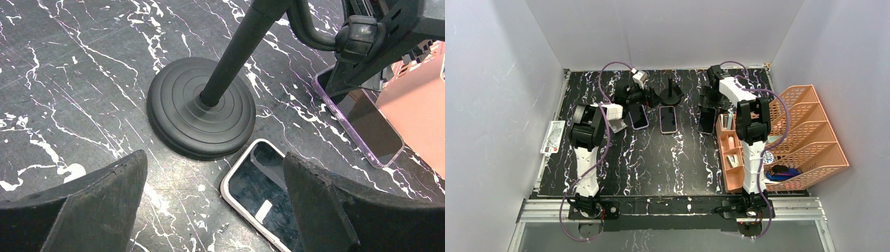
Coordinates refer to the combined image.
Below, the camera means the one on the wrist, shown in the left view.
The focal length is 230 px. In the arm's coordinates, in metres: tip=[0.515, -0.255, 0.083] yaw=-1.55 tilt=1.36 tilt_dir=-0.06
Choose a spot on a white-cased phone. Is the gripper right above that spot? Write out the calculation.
White-cased phone: pixel (267, 204)
Where the gripper would land: (190, 178)
Offset right in the picture ~ 0.072 m
Offset up in the picture ~ -0.019 m
Picture right, in the arm's axes = (cos(yaw), sin(yaw)) = (cos(-1.55), sin(-1.55)) = (0.021, -1.000)
Picture up, in the arm's axes = (-sin(yaw), cos(yaw)) = (1.000, 0.021)
Move = offset right * picture right + offset up * picture up = 0.072 * (0.021, -1.000) + (-0.019) * (1.000, 0.021) = (-0.017, -0.072) m
Goal = tip + move = (0.515, -0.255) + (-0.017, -0.072) = (0.498, -0.327) m
Distance to move = sqrt((-0.017)**2 + (-0.072)**2) = 0.074 m
Lined up (within 0.02 m)? 0.074 >= 0.02, so no
